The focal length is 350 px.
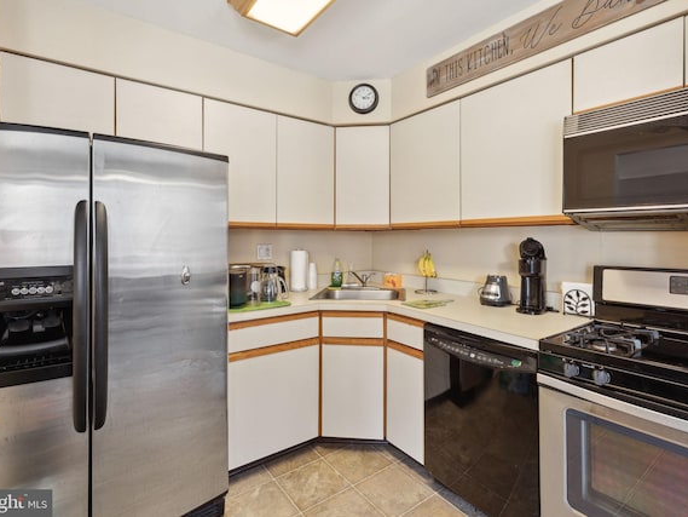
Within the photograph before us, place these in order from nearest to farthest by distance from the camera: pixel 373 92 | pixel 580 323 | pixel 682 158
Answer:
pixel 682 158 → pixel 580 323 → pixel 373 92

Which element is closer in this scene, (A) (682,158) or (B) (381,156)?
(A) (682,158)

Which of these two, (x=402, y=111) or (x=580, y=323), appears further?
(x=402, y=111)

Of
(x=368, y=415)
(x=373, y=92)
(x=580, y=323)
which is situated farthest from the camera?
(x=373, y=92)

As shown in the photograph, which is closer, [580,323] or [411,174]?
[580,323]

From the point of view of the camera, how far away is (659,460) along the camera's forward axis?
3.32ft

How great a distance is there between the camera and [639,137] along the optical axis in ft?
4.13

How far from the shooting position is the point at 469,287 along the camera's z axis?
231 cm

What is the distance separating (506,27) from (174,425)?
2424 mm

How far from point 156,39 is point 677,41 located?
2309 millimetres

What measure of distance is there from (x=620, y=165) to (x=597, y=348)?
69cm

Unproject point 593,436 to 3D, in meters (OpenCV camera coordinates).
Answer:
(0.84, 0.60, 1.16)

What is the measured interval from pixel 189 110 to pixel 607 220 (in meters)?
2.15

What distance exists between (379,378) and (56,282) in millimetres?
1561

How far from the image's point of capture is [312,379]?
209 centimetres

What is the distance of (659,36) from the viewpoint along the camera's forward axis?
130cm

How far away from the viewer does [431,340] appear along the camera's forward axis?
1.74 metres

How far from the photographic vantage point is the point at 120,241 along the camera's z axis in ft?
4.37

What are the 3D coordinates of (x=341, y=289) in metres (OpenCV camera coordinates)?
(-0.01, 0.22, 2.50)

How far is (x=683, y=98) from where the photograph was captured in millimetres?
1160

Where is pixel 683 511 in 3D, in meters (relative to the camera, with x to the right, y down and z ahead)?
(0.96, 0.72, 0.97)

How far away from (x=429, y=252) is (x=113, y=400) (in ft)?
6.62

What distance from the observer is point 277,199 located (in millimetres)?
2295
